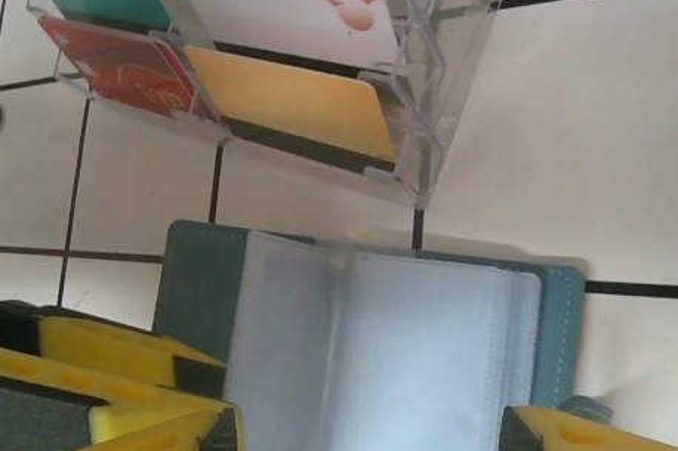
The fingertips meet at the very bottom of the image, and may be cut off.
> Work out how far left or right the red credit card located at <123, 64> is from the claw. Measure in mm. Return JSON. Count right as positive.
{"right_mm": -102}
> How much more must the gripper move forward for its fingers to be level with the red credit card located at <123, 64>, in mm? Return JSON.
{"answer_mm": 187}
